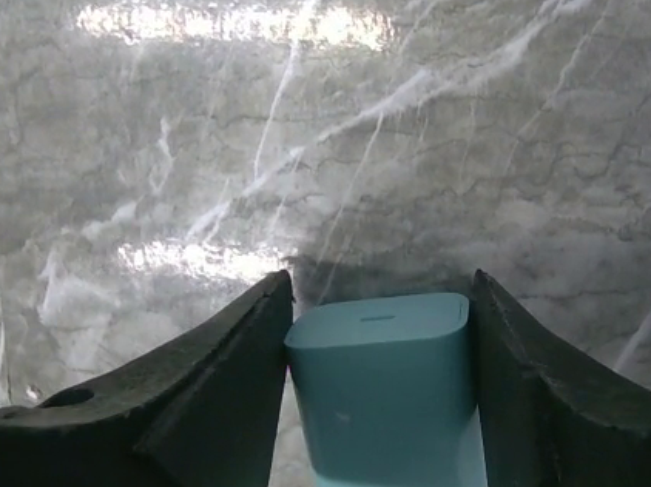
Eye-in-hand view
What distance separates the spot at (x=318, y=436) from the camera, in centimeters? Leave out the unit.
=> 13.6
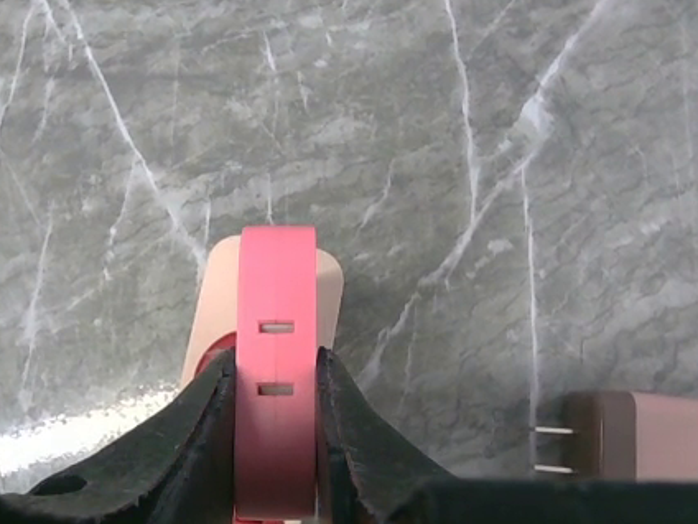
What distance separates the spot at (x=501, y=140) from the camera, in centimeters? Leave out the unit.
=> 25.8
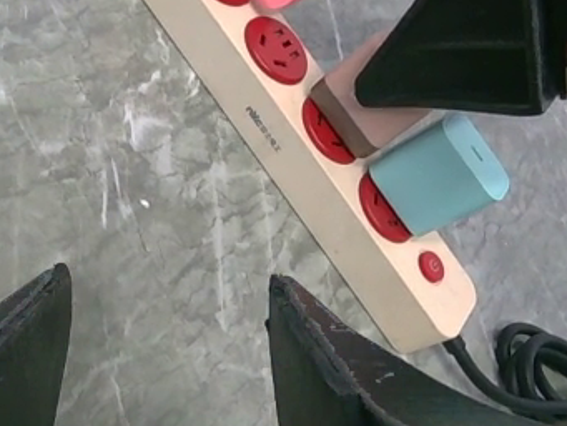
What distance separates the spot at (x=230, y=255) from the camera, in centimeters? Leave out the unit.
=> 27.7
